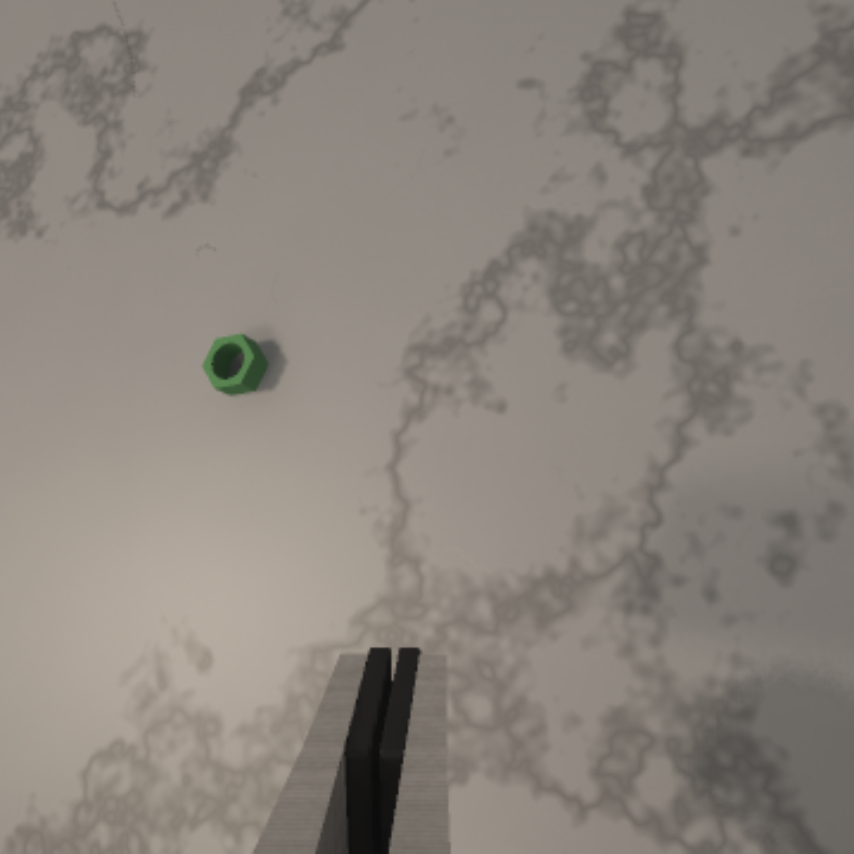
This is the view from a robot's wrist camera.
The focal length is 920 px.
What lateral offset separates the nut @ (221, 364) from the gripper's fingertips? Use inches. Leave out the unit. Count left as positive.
1.6
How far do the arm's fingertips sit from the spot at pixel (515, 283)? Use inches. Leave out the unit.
3.1
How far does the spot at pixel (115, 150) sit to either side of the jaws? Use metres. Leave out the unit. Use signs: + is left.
0.070
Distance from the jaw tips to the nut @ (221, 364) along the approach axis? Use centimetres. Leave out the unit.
7.8
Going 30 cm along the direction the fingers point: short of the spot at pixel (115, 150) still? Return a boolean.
false
